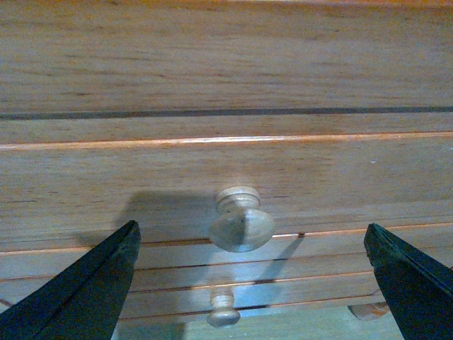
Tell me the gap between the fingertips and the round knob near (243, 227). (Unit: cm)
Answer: 0.9 cm
